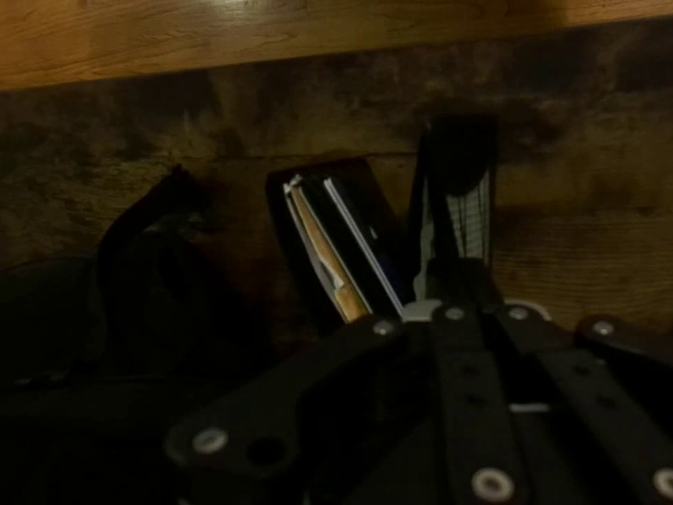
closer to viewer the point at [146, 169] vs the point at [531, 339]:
The point at [531, 339]
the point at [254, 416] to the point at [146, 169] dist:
276 millimetres
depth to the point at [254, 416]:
93 millimetres
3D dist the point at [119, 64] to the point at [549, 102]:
1399 millimetres
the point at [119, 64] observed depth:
1378 millimetres
